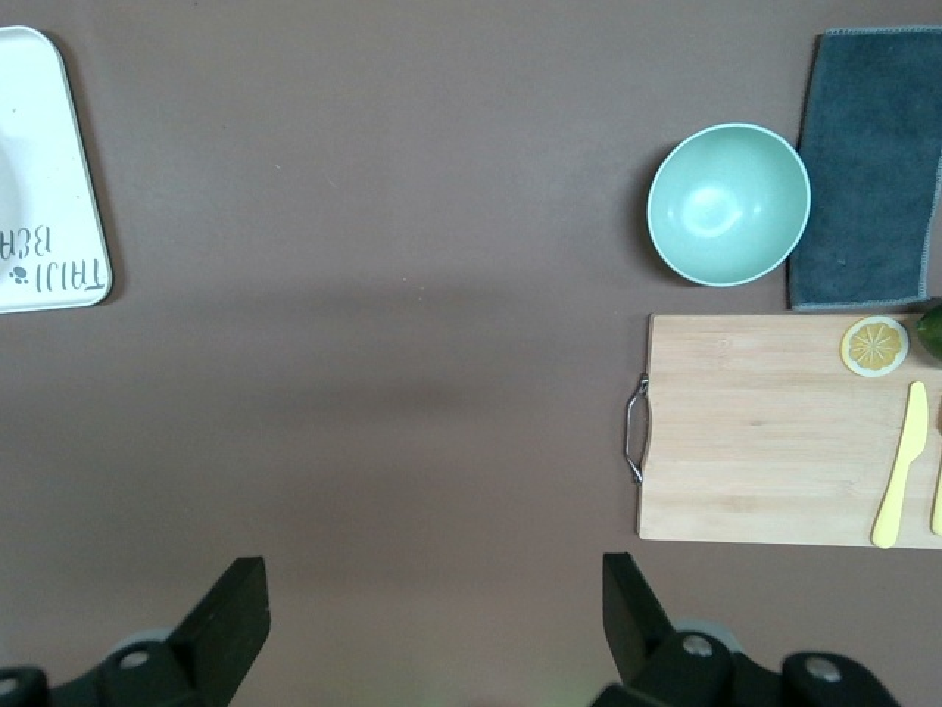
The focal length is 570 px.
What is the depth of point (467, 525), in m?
0.618
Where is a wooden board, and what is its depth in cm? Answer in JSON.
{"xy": [773, 442], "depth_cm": 55.9}
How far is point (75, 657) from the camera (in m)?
0.705
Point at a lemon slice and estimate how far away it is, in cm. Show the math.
Location: (875, 345)
Edge pixels: (841, 346), (907, 346)
Apparent size = 907 − 841 = 66 px
Actual size ≈ 5.9 cm
Distance = focal length × actual size / apparent size = 570 × 5.9 / 66 = 51.0 cm
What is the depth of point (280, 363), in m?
0.596
